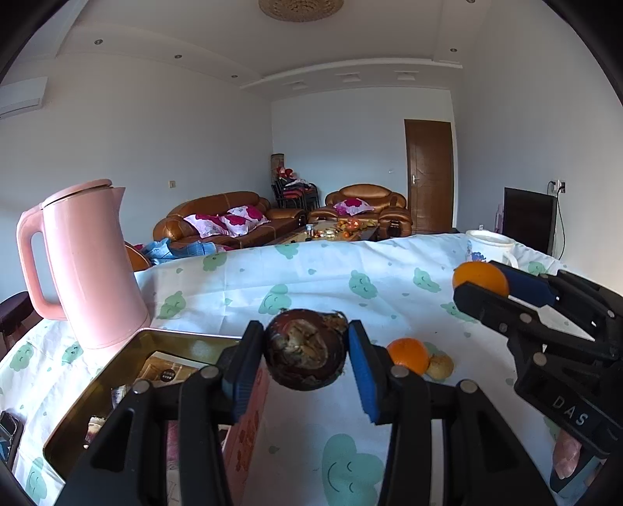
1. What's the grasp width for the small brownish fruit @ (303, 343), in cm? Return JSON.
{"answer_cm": 3.9}
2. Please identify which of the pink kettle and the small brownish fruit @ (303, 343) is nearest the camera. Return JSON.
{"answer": "small brownish fruit"}
